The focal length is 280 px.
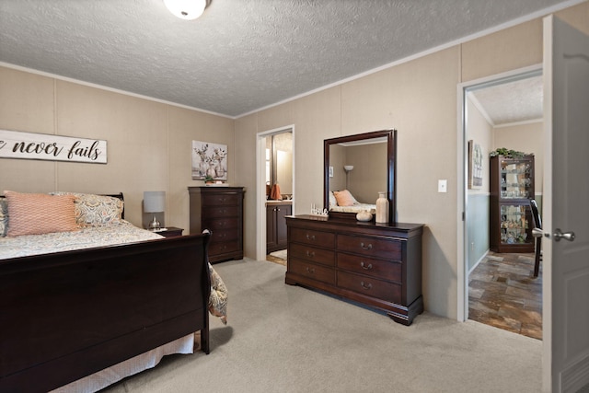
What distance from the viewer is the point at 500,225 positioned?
16.9ft

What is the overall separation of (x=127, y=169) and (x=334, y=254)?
3074 mm

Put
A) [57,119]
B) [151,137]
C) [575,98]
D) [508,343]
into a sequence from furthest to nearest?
[151,137] > [57,119] > [508,343] > [575,98]

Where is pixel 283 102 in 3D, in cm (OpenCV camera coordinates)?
(-16, -143, 421)

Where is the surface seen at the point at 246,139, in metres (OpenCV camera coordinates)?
(-0.85, -1.01, 4.87)

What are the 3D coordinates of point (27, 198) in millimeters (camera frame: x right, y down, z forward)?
(-2568, 18, 2654)

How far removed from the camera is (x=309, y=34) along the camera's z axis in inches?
95.2

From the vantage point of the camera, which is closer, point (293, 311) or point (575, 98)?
point (575, 98)

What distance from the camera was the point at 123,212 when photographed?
3.77 m

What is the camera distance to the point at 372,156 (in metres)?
3.20

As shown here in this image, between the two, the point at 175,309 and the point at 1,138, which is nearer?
the point at 175,309

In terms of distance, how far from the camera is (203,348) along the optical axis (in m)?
2.03

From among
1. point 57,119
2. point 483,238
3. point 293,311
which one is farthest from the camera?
point 483,238

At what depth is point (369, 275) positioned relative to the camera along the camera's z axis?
270cm

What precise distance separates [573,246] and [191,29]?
3.01 meters

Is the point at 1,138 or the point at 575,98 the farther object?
the point at 1,138

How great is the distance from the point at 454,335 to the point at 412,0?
8.53 feet

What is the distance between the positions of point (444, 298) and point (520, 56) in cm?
216

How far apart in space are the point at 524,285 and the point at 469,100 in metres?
2.63

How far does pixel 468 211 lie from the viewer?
12.7ft

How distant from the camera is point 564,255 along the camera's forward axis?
144 centimetres

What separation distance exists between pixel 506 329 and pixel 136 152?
4710 millimetres

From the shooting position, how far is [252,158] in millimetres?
4742
